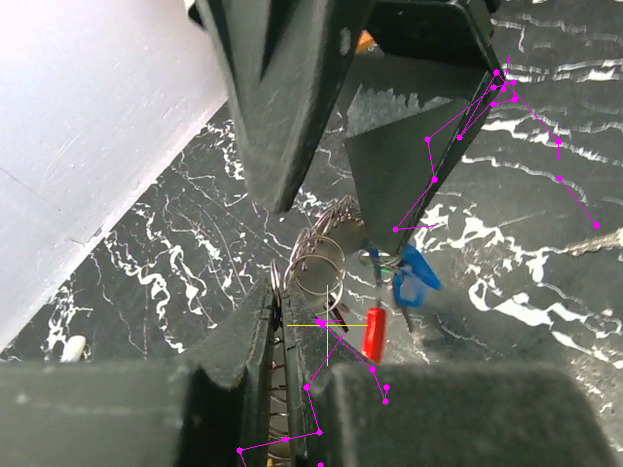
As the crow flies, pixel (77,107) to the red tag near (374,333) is 51.7 centimeters.
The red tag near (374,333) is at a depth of 21.4 centimeters.
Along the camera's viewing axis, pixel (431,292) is 30.0 centimeters out.
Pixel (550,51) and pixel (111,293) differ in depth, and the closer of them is pixel (550,51).
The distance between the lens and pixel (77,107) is 53.6 centimeters.
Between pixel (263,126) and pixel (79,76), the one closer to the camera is pixel (263,126).
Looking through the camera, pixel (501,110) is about 35.8 centimeters away.
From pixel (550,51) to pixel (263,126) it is 35.9 centimeters.
